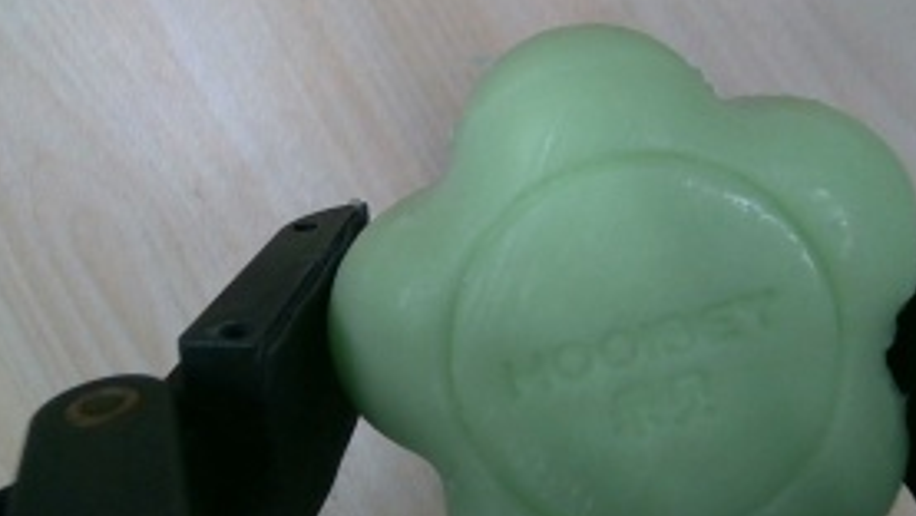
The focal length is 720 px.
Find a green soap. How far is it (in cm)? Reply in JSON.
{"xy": [613, 309], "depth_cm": 6.7}
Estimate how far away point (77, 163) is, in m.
0.147
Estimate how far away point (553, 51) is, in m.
0.072
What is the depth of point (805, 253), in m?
0.068
